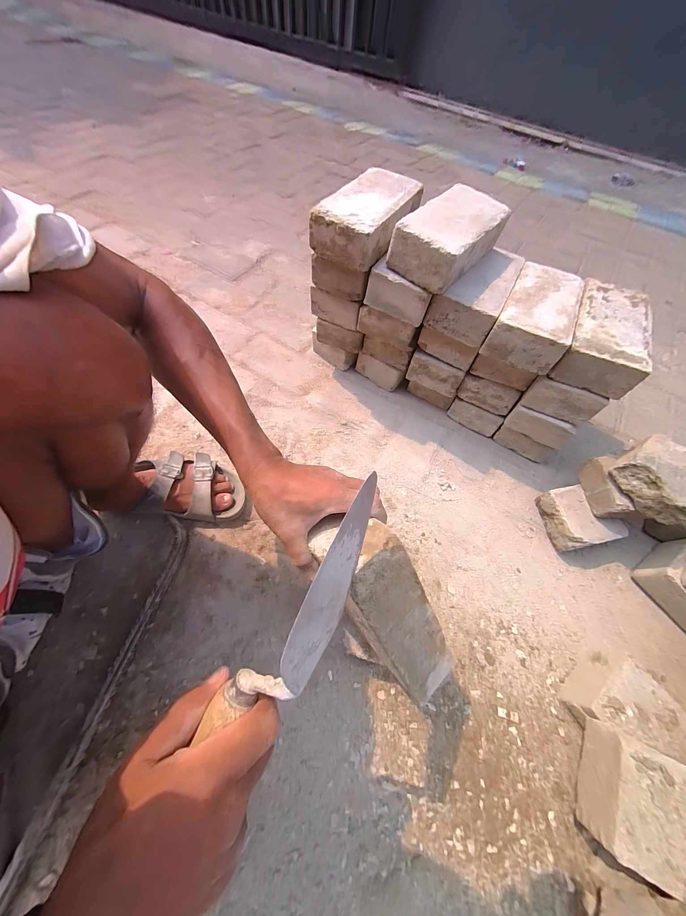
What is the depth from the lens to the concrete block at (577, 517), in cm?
54.1
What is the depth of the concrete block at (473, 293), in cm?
50.9
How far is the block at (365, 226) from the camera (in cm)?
49.1
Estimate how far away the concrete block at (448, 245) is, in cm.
46.3
